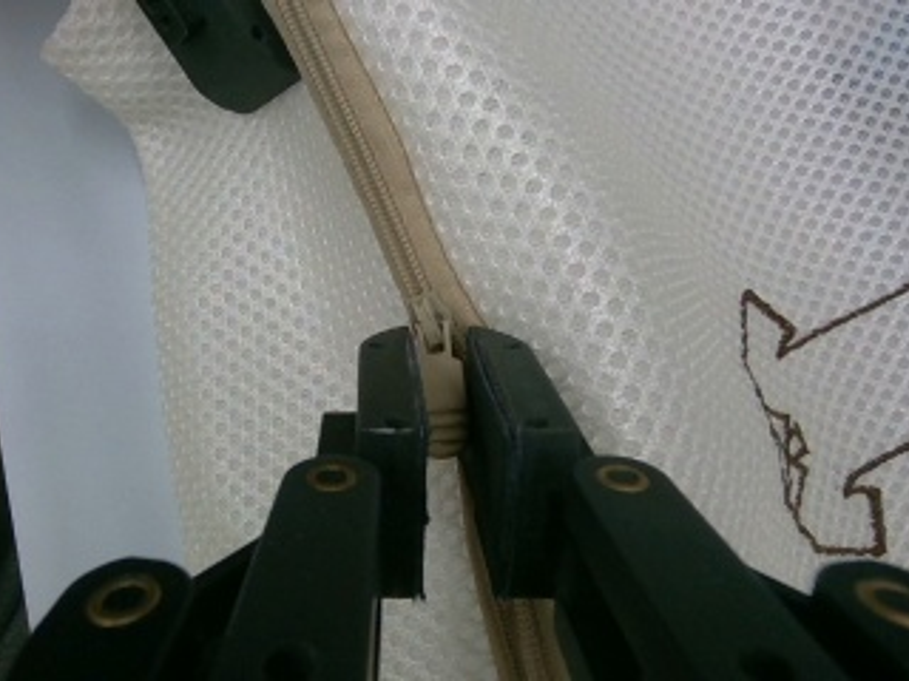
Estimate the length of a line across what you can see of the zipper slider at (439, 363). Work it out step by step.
True size ≈ 2.6 cm
Endpoints: (429, 292), (452, 455)
Size in the image = √((452 − 429)² + (455 − 292)²) = 165 px
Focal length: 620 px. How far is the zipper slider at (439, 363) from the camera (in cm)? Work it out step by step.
Distance = focal length × true size ÷ size in the image = 620 × 2.6 ÷ 165 = 9.8 cm
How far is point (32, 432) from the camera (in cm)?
15.0
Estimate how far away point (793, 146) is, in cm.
14.0
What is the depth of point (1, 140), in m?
0.167
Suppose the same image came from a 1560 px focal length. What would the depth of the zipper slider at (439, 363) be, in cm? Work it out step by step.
Distance = focal length × true size ÷ size in the image = 1560 × 2.6 ÷ 165 = 24.6 cm
